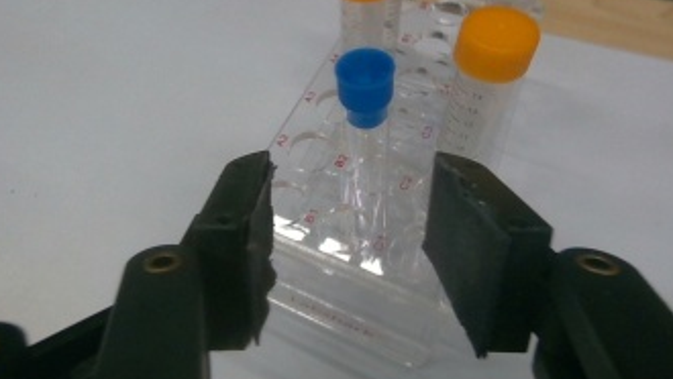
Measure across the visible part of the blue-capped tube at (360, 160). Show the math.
Actual size ≈ 6.3 cm
Opposite edges: (356, 255), (365, 47)
Size in pixels = sqrt((365 - 356)^2 + (255 - 47)^2) = 208 px
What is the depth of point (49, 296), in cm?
21.2
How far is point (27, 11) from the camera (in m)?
0.348
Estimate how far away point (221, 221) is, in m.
0.075
